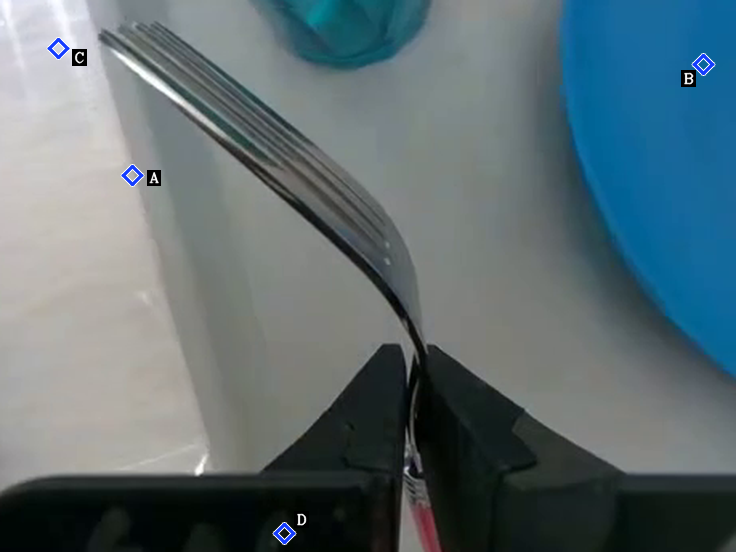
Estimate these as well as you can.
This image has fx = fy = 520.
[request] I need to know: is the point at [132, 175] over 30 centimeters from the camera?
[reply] no
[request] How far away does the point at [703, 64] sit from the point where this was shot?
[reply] 15.3 centimeters
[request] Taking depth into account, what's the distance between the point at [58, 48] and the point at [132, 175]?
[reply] 5.6 centimeters
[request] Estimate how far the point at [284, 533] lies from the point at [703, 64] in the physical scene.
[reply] 17.7 centimeters
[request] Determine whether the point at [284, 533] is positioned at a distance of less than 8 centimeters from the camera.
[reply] yes
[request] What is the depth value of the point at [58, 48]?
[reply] 18.6 centimeters
